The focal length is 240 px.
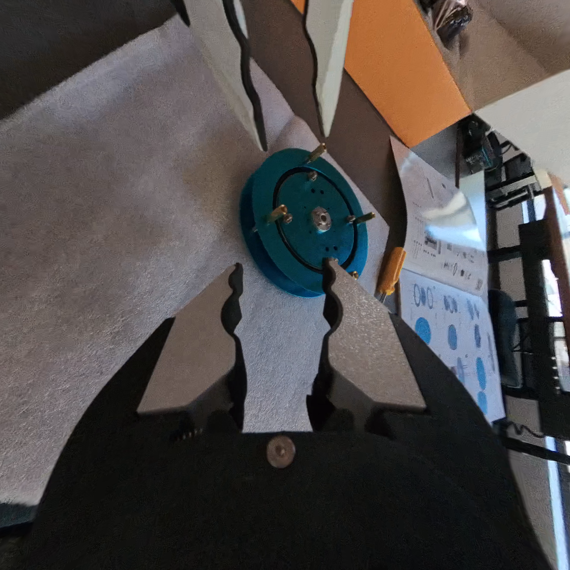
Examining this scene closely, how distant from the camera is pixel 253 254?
0.174m

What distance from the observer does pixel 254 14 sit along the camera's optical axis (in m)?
0.226

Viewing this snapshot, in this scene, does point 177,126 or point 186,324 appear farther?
point 177,126

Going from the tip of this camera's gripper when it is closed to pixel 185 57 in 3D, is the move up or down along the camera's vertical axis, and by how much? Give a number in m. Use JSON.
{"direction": "up", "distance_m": 0.152}

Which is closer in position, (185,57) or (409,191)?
(185,57)

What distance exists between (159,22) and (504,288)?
3740 millimetres

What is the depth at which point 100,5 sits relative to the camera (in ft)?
0.485

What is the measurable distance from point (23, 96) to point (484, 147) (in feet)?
2.471

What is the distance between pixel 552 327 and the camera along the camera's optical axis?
3.629 feet

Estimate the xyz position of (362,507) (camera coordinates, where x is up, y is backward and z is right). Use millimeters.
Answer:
(-40, -43, 14)

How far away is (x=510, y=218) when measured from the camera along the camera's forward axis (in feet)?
10.046

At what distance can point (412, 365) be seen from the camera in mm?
73

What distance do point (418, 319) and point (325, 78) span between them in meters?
0.292

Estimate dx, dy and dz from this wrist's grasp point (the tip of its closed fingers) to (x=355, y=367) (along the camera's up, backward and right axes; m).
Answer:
(-0.038, 0.081, 0.023)

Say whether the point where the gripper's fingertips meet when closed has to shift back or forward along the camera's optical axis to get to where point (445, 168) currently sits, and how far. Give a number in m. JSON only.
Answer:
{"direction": "forward", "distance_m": 0.324}

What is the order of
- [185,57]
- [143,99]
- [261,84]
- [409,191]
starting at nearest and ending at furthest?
[143,99], [185,57], [261,84], [409,191]

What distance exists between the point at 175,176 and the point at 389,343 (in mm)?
158

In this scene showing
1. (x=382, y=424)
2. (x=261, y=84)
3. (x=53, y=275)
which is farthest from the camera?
(x=261, y=84)

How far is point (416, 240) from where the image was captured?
32.1 centimetres

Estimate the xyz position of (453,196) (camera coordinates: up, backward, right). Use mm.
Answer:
(163, -439, 309)

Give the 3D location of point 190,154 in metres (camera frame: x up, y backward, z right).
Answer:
(0.089, -0.163, -0.065)

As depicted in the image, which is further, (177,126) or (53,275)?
(177,126)

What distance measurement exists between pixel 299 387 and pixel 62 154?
203 millimetres

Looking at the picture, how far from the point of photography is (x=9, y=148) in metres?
0.112

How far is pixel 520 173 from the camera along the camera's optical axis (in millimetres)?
1998

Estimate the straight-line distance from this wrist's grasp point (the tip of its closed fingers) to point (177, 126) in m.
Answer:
0.118

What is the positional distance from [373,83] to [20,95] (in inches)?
13.93
